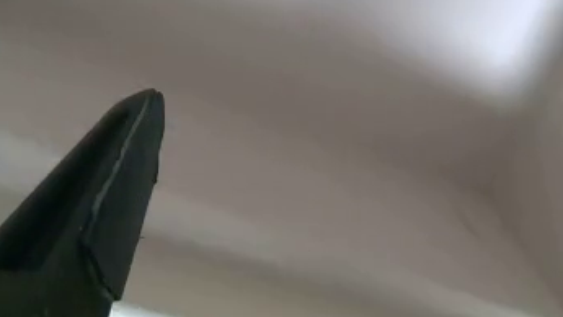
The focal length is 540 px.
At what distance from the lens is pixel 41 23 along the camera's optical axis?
30.3 cm

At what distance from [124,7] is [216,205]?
0.135 m

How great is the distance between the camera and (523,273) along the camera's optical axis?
0.266m

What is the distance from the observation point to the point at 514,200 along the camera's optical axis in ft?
0.987

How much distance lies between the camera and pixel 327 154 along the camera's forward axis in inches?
12.51

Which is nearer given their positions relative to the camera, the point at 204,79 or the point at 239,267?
the point at 239,267

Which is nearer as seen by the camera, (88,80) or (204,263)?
(204,263)

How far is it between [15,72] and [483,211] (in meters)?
0.264

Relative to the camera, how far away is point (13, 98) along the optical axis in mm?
248

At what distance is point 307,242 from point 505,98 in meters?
0.174

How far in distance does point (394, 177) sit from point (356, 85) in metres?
0.060

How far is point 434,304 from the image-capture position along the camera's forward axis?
22.7cm

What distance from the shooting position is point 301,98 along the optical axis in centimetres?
32.4

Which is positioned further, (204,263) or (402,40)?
(402,40)

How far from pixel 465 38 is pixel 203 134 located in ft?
0.549

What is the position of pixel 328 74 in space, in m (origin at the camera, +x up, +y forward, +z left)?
(0.051, 0.320, -0.029)

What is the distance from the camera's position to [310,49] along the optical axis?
31.4cm

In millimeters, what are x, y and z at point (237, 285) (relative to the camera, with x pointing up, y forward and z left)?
(-47, 205, 16)

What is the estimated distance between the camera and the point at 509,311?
0.781 feet

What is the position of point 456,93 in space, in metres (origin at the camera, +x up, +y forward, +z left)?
(0.041, 0.328, -0.111)

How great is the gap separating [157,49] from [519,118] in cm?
22.2
